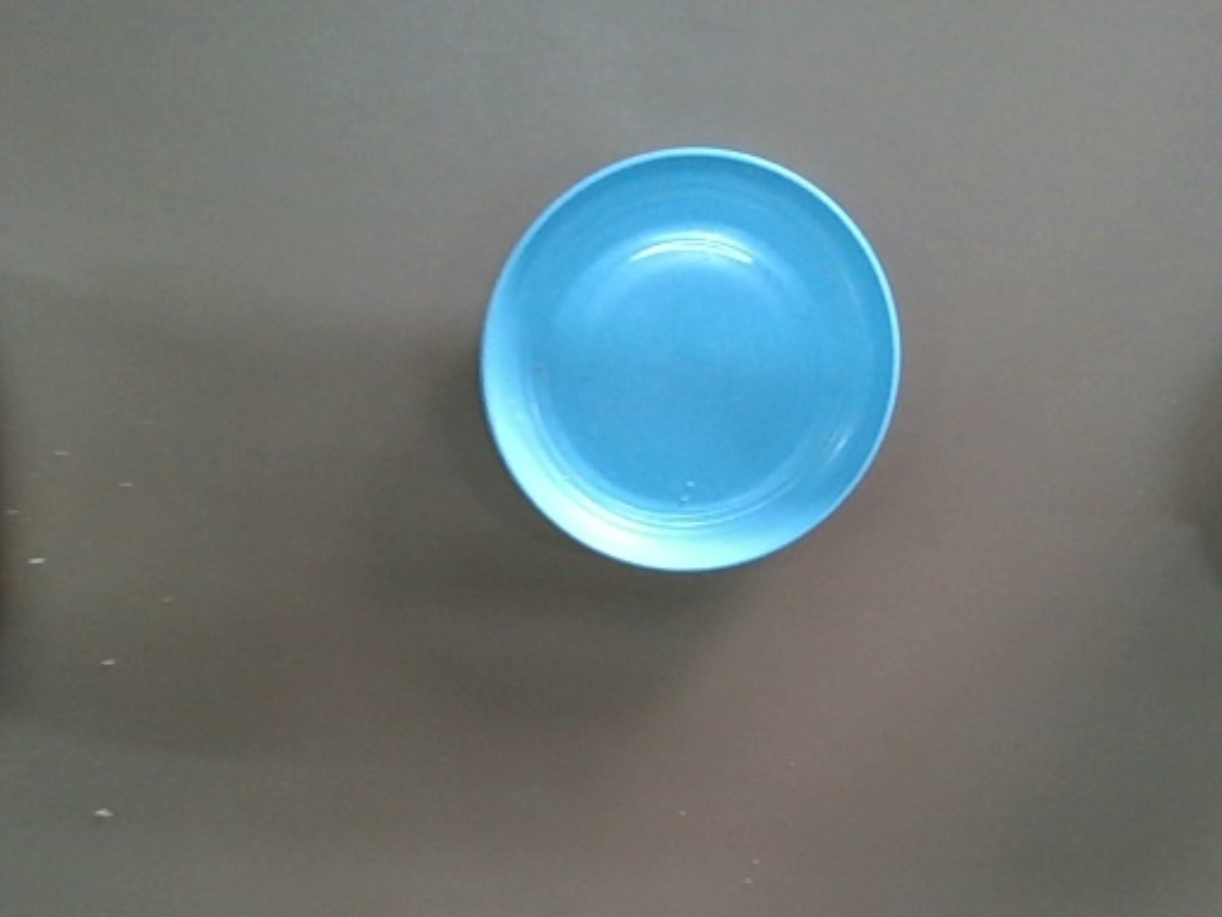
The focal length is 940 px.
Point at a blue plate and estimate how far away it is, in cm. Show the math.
Location: (691, 342)
Endpoints: (690, 150), (690, 569)
Span in pixels = 569 − 150 = 419 px
Real span ≈ 19.6 cm
Depth = focal length × real span / span in pixels = 940 × 19.6 / 419 = 44.0 cm
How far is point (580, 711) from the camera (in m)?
0.535
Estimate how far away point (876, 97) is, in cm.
42.1
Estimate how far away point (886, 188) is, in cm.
43.6
